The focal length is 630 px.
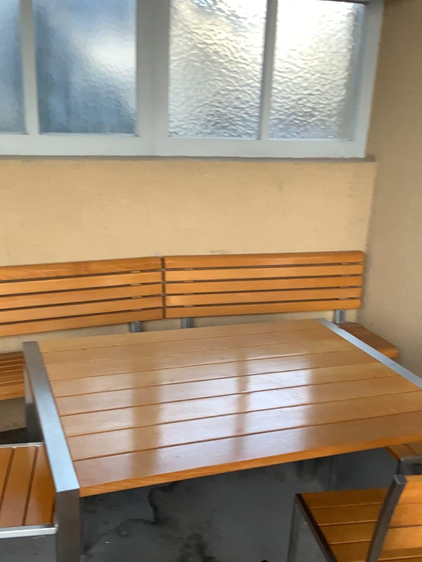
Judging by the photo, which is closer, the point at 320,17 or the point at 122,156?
the point at 122,156

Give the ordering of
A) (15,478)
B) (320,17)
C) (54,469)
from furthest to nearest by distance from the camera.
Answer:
1. (320,17)
2. (15,478)
3. (54,469)

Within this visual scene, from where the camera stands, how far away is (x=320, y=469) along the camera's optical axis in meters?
2.70

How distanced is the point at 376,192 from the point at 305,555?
6.06 feet

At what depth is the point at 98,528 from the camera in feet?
7.54

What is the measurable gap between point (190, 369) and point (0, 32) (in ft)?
5.62

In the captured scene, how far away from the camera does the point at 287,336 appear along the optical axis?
2.29 metres

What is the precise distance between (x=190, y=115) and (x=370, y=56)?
3.22ft

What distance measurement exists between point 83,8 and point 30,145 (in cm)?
65

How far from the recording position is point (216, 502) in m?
2.50

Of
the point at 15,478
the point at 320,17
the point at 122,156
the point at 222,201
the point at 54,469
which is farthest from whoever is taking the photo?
the point at 320,17

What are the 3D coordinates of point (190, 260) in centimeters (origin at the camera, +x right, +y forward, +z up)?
(-10, 307, 10)

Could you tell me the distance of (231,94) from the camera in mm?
3152

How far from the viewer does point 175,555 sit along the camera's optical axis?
2200 millimetres

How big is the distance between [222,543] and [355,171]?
6.39ft

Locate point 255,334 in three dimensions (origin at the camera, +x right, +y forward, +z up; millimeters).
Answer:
(163, 2308, -196)

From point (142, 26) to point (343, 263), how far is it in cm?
151

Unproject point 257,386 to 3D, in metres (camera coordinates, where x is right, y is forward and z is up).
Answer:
(0.14, 1.89, -0.32)

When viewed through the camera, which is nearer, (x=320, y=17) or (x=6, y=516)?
(x=6, y=516)

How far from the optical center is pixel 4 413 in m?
2.52

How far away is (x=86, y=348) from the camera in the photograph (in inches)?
83.2

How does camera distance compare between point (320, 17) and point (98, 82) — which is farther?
point (320, 17)

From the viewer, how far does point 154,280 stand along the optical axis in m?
3.02
